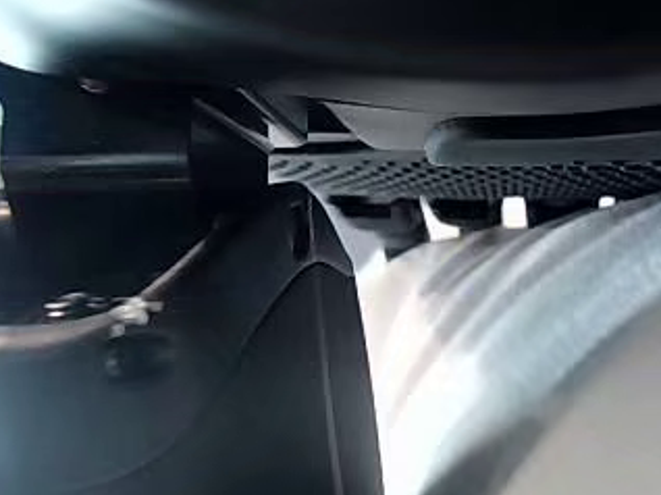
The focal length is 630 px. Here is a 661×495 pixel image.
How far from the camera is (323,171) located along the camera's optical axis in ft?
0.293

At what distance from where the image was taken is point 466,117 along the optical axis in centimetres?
6.1

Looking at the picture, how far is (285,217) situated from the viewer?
6.7 centimetres

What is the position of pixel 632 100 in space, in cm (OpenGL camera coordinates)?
(2.7, 1.3, -5.3)

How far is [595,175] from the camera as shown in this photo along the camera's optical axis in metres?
0.078

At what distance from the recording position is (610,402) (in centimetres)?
6.2

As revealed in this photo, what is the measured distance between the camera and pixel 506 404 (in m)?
0.077

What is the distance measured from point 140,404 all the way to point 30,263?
0.069ft

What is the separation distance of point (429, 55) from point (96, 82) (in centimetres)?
3.2

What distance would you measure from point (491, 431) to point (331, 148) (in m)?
0.041

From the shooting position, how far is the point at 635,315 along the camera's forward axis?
0.068 metres

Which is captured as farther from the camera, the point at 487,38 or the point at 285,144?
the point at 285,144

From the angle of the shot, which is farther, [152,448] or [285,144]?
[285,144]

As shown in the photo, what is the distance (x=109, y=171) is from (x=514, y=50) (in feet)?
0.122

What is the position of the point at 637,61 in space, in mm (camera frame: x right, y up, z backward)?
(25, 15, -48)

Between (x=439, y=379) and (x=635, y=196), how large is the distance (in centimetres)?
4.0

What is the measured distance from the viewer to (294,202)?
0.069 metres

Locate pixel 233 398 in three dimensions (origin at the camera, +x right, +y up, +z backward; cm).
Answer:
(-0.8, -1.4, -5.9)

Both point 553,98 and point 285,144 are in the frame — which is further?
point 285,144

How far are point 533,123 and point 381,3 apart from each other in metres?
0.025

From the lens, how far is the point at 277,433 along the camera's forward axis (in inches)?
2.43
